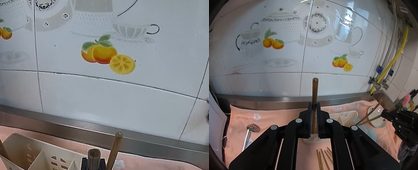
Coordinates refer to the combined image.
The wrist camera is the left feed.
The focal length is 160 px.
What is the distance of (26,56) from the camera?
325mm

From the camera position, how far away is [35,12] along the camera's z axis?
11.09 inches

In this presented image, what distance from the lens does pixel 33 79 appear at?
0.346 m

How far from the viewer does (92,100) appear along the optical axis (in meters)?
0.338

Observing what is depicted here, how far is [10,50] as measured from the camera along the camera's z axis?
325 mm

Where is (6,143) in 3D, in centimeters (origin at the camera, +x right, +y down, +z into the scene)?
(-17.7, 9.7, 24.0)

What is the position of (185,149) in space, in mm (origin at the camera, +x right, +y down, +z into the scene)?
(182, 130, 308)

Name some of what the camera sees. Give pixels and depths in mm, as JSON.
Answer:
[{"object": "cream utensil holder", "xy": [41, 169], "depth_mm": 256}]

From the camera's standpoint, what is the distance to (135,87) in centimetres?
30.7

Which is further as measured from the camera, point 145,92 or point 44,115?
point 44,115

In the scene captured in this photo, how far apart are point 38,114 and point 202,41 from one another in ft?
1.280

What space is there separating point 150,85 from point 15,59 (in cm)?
29.4

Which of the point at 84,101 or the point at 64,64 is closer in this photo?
the point at 64,64

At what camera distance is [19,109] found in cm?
38.6

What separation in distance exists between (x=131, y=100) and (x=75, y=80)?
0.118 meters

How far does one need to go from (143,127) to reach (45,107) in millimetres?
235

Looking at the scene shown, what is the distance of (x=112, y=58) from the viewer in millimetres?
294
